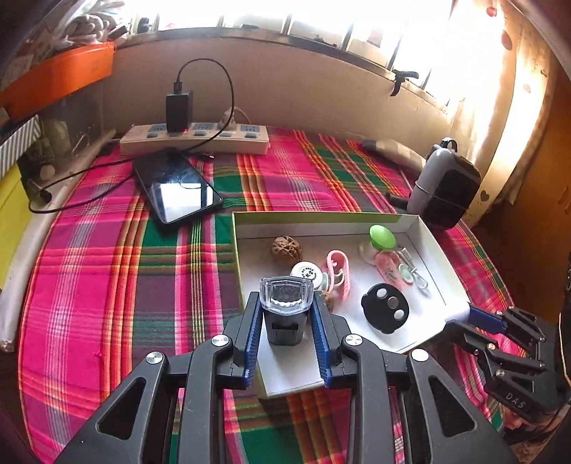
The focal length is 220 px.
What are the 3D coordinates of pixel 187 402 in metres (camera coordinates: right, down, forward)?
(-0.029, 0.047, 0.047)

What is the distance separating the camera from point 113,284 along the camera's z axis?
5.81 inches

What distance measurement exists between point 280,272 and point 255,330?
4.18 inches

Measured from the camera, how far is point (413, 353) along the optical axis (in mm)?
64

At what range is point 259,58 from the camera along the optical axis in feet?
1.101

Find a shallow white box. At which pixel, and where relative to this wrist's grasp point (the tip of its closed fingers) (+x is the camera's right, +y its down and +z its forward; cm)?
[439, 250], offset (19.3, -2.5, 9.7)

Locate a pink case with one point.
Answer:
(337, 273)

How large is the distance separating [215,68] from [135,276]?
0.422 meters

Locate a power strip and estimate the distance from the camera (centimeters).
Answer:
(195, 141), 29.3 centimeters

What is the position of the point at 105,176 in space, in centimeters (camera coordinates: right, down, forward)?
(-26.3, -9.7, 23.1)

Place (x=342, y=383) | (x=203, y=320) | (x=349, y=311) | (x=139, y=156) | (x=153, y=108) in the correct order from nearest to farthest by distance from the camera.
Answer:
(x=342, y=383) < (x=203, y=320) < (x=349, y=311) < (x=139, y=156) < (x=153, y=108)

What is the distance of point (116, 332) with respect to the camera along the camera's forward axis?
124mm

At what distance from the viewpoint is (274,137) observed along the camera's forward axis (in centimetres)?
39.9

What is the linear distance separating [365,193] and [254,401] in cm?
32.0

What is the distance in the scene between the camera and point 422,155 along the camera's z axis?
0.597 metres

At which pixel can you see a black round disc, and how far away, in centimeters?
(385, 307), 17.5 centimeters

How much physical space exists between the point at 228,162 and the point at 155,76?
0.290 meters

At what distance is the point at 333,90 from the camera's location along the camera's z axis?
41.7 centimetres

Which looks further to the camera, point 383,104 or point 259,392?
point 383,104

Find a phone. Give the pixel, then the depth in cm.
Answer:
(178, 189), 22.8 cm

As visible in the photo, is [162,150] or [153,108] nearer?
[162,150]

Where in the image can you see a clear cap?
(286, 307)

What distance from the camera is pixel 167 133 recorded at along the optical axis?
0.288 meters
